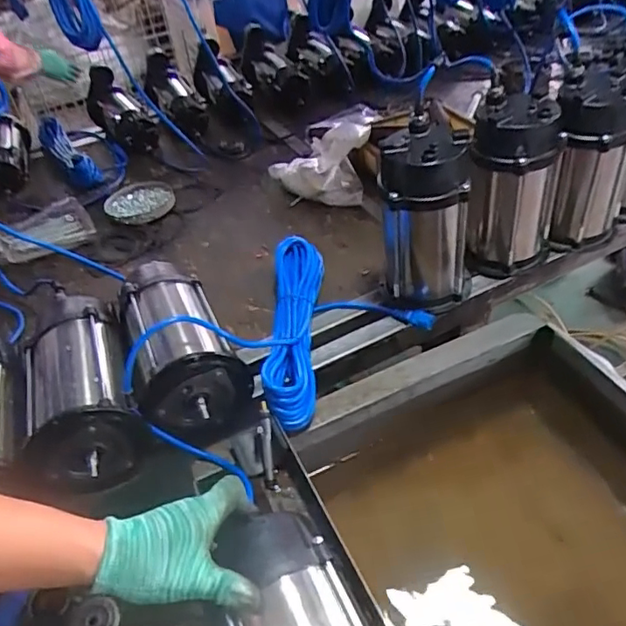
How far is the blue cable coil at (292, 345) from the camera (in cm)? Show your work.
Edge pixels: (299, 236), (287, 431)
Actual span ≈ 28.9 cm
Span in the image = √((299 - 287)² + (431 - 236)²) = 195 px
Focal length ≈ 550 px
Depth = focal length · actual span / span in the image = 550 · 28.9 / 195 = 81.5 cm
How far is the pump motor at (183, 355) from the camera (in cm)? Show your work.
Edge pixels: (131, 272), (223, 435)
Actual span ≈ 26.0 cm
Span in the image = √((223 - 131)² + (435 - 272)²) = 187 px
Depth = focal length · actual span / span in the image = 550 · 26.0 / 187 = 76.5 cm
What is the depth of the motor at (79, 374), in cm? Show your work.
Edge pixels: (88, 295), (85, 492)
Actual span ≈ 26.1 cm
Span in the image = √((88 - 85)² + (492 - 295)²) = 197 px
Depth = focal length · actual span / span in the image = 550 · 26.1 / 197 = 72.9 cm
